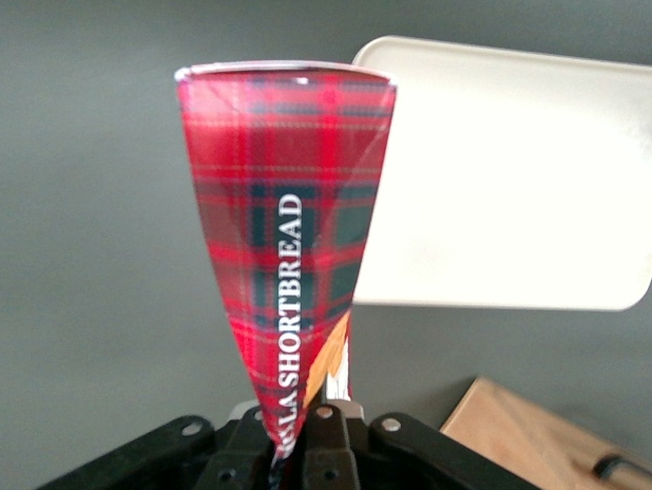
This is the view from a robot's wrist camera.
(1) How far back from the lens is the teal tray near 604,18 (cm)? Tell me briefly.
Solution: I don't see the teal tray anywhere in the frame.
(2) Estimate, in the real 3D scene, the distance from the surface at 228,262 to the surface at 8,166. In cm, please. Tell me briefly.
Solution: Approximately 42.0 centimetres.
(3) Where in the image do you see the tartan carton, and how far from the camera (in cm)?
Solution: 285,231, 7.8 centimetres
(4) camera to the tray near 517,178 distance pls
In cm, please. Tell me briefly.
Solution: Depth: 43.4 centimetres.
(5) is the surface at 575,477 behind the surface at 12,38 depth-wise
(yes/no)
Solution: Yes.
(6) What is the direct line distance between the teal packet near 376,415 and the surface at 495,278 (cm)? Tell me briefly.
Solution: This image doesn't seem to have a teal packet in it.
